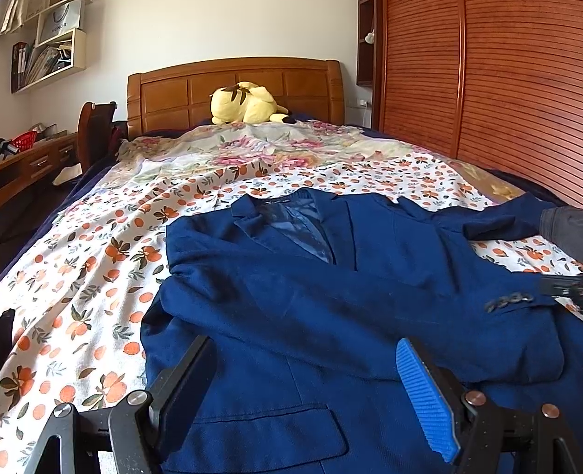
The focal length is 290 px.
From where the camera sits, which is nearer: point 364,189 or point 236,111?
point 364,189

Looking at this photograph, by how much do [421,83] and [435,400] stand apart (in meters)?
1.491

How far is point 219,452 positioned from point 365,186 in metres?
0.643

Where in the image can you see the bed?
[59,291]

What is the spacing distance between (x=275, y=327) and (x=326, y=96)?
183.5 centimetres

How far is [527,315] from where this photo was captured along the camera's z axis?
0.723 ft

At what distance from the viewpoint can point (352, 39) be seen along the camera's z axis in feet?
5.504

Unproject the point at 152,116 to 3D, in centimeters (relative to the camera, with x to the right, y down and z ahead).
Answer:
(-86.4, -76.4, 151.5)

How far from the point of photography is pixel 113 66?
1353 mm

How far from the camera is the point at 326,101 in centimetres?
176.3

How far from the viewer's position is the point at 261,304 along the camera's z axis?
29.1 cm

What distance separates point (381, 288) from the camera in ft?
1.037

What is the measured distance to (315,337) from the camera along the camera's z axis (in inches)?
9.64

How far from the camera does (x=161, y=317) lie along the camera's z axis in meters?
0.270

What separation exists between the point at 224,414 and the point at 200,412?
0.060 ft

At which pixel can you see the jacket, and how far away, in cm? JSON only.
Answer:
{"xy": [313, 309], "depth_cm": 28.3}

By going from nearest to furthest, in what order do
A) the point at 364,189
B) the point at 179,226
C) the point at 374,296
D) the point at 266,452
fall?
the point at 266,452
the point at 374,296
the point at 179,226
the point at 364,189

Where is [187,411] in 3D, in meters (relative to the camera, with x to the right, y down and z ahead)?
(-0.034, 0.053, 0.073)

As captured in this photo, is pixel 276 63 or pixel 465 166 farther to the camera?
pixel 276 63
